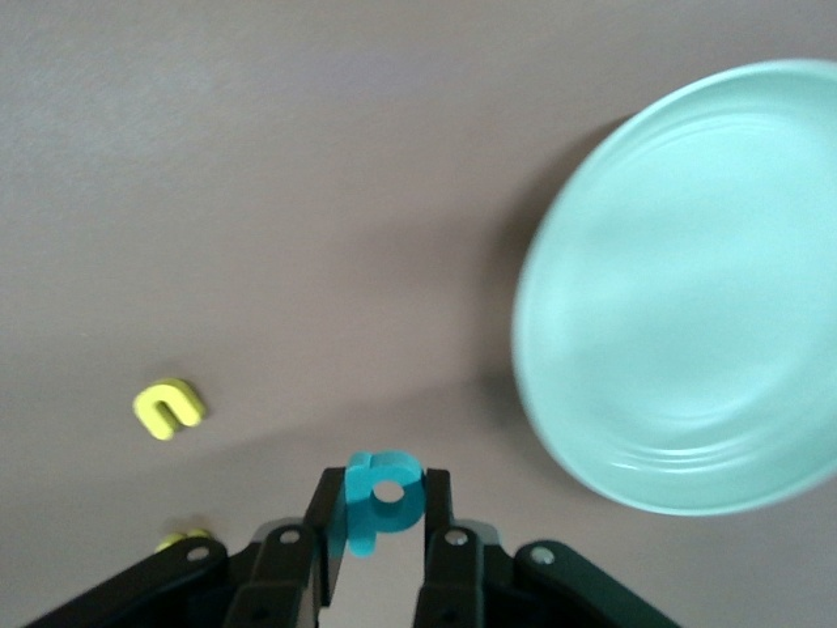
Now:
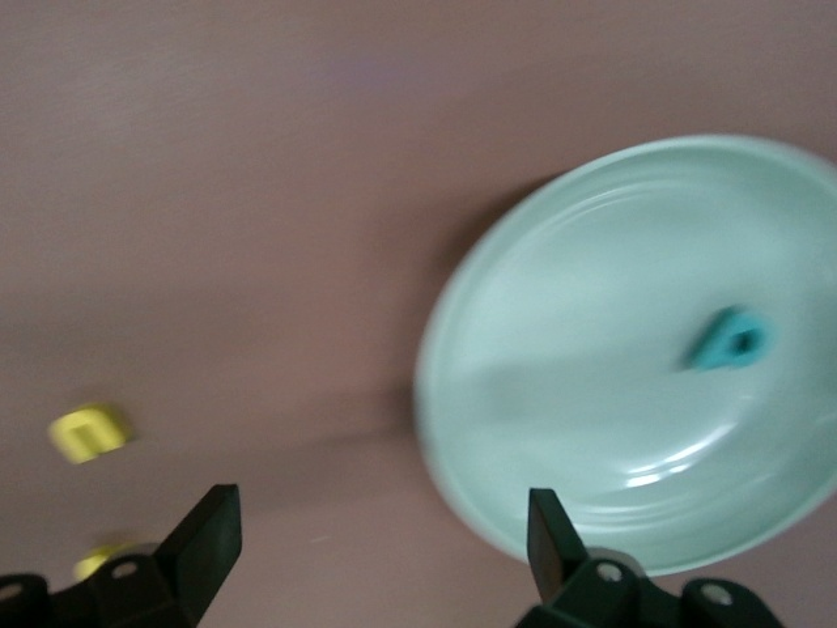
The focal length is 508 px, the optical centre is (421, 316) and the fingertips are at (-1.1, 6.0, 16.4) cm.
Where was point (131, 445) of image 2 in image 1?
[210, 420]
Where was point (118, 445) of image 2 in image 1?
[197, 420]
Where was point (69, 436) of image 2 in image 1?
[152, 410]
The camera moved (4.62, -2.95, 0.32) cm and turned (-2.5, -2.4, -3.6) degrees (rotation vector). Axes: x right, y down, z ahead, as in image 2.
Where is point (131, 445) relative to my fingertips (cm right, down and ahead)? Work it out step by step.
In image 1: (210, 420)
Lens distortion: small
With the camera's turn undone = (210, 420) rotated by (2.5, 2.4, 3.6) degrees = (231, 383)
Parallax in x = 231 - 131 = 100 px
Pixels from centre = 231 - 421 = -190 px
Depth = (focal length * move right - pixels from centre * move ahead) / parallax = (508 * 4.62 - (-190) * 0.32) / 100 = (2346.96 - (-60.8)) / 100 = 2407.76 / 100 = 24.1 cm
Right of the camera ≈ -13.9 cm
Down from the camera ≈ 6.2 cm
Offset = (right, down, depth) - fingertips = (-13.9, 6.2, 24.1) - (-1.1, 6.0, 16.4) = (-12.8, 0.2, 7.7) cm
Between the fingers? no
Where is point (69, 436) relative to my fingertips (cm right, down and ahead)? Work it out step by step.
In image 1: (152, 410)
Lens distortion: small
With the camera's turn undone = (152, 410) rotated by (2.5, 2.4, 3.6) degrees = (176, 370)
Parallax in x = 176 - 69 = 107 px
Pixels from centre = 176 - 421 = -245 px
Depth = (focal length * move right - pixels from centre * move ahead) / parallax = (508 * 4.62 - (-245) * 0.32) / 107 = (2346.96 - (-78.4)) / 107 = 2425.36 / 107 = 22.7 cm
Right of the camera ≈ -15.9 cm
Down from the camera ≈ 5.4 cm
Offset = (right, down, depth) - fingertips = (-15.9, 5.4, 22.7) - (-1.1, 6.0, 16.4) = (-14.8, -0.6, 6.3) cm
Between the fingers? no
